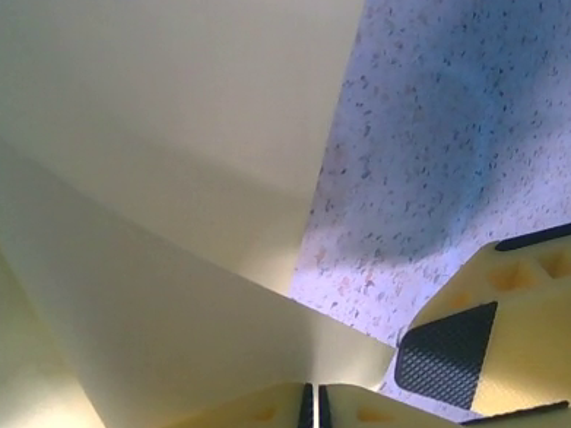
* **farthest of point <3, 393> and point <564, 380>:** Point <564, 380>
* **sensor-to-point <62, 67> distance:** 3.0 inches
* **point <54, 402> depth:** 3.8 inches
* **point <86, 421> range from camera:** 4.1 inches
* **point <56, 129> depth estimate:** 3.1 inches
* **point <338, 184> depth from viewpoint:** 5.2 inches
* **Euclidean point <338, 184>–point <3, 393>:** 3.1 inches
